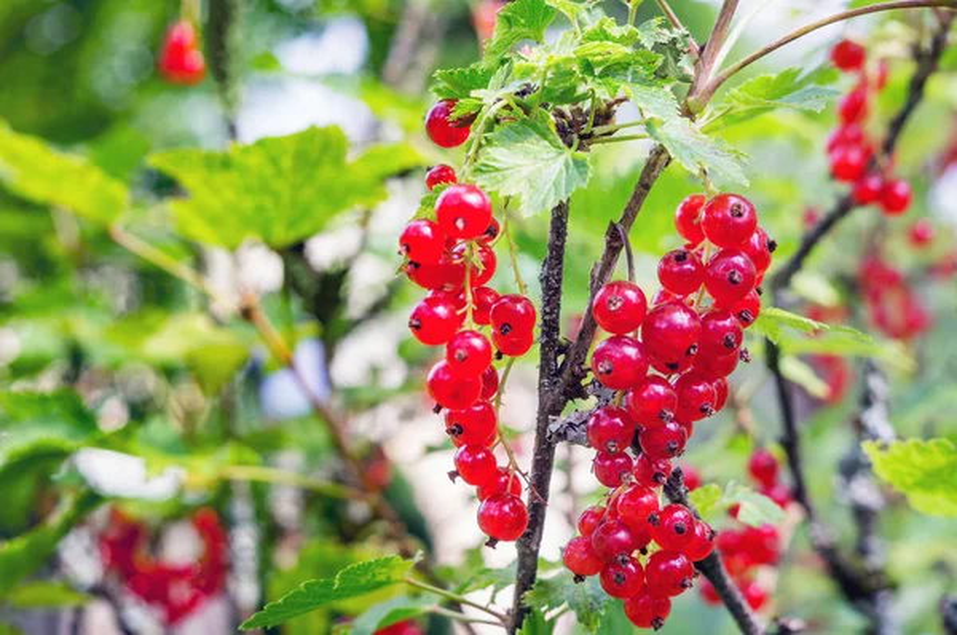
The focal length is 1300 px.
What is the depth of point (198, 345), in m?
0.428
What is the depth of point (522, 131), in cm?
22.4
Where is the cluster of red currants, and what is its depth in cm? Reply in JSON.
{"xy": [463, 324], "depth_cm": 23.5}
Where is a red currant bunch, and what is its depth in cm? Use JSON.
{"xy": [857, 138], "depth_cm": 38.4}
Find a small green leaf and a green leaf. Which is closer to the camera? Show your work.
Small green leaf: pixel (332, 591), depth ≈ 24.8 cm
Green leaf: pixel (275, 187), depth ≈ 35.8 cm
Compare the depths: 24.8 < 35.8
Answer: small green leaf
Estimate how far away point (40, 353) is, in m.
0.475
